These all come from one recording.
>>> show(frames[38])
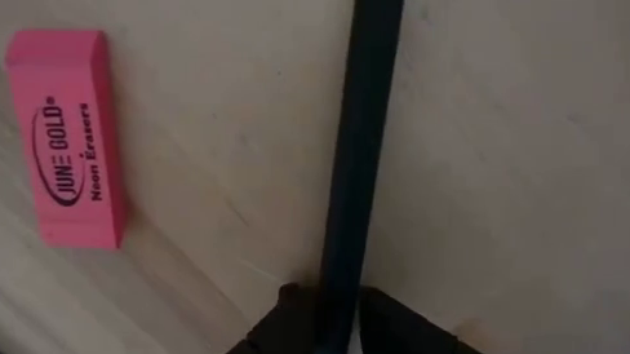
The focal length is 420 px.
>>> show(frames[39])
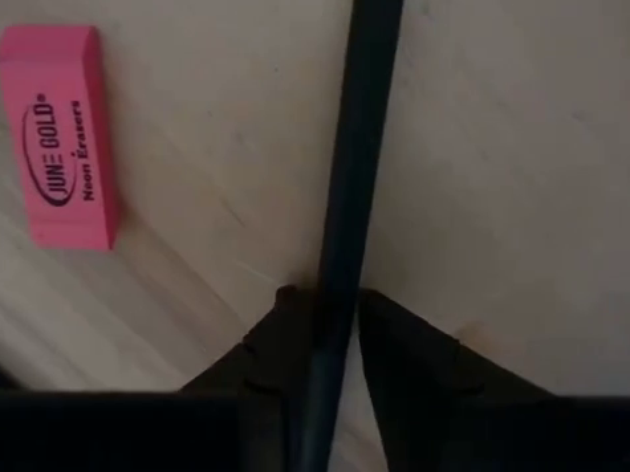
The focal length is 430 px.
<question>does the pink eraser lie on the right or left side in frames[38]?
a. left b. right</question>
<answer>a. left</answer>
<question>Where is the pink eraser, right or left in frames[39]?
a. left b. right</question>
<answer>a. left</answer>
